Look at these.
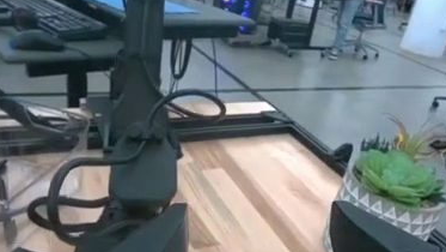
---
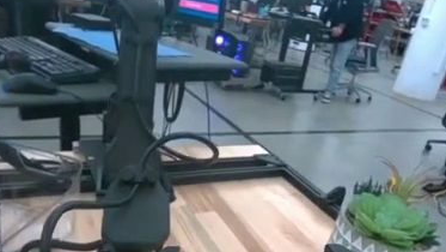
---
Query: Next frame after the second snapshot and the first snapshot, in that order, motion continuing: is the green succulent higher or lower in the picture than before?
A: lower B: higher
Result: B: higher
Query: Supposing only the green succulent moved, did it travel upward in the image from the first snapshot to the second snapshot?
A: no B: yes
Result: A: no
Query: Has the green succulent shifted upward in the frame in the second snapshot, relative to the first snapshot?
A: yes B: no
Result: B: no
